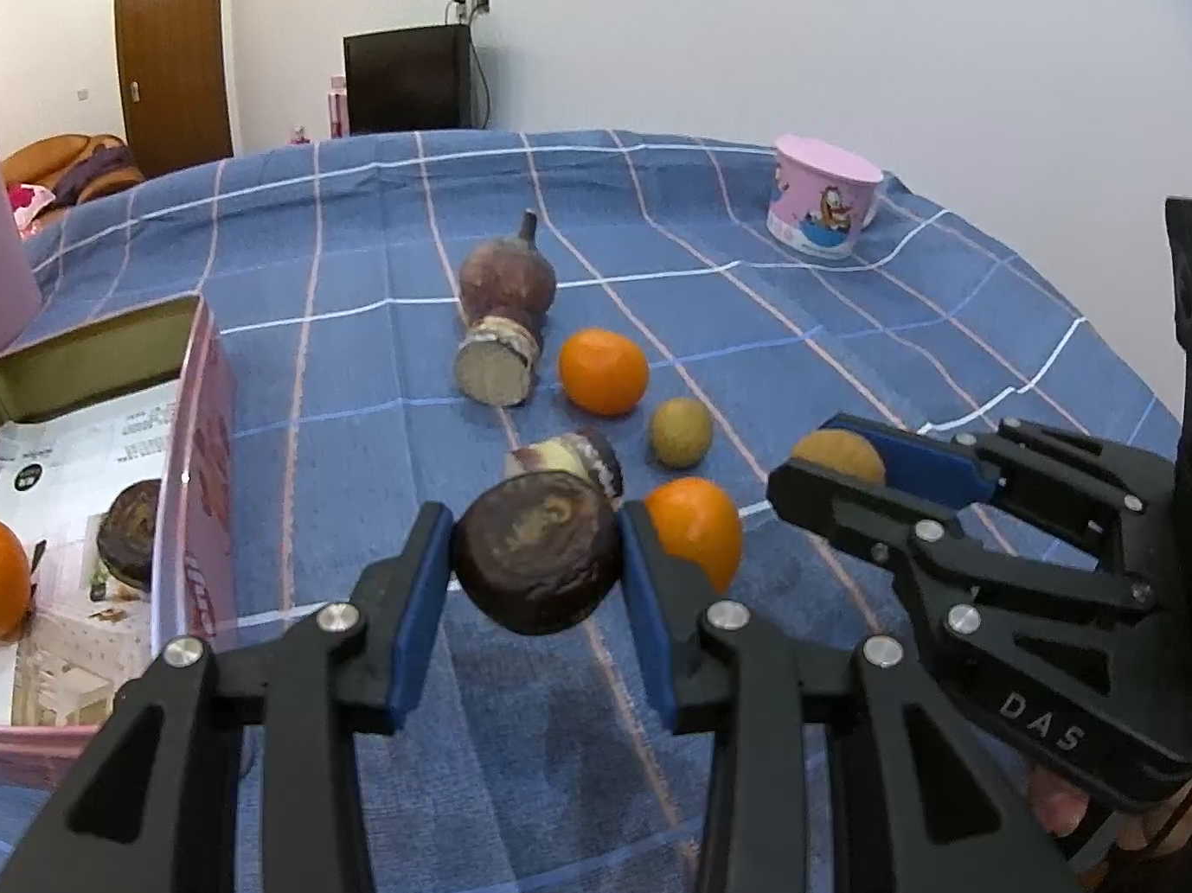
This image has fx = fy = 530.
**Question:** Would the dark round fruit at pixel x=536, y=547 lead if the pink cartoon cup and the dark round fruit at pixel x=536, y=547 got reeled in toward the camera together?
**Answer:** yes

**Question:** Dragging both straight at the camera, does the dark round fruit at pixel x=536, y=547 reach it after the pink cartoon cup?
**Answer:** no

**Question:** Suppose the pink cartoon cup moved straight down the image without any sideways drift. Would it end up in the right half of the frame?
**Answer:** yes

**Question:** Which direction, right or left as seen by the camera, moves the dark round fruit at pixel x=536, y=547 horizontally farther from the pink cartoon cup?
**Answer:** left

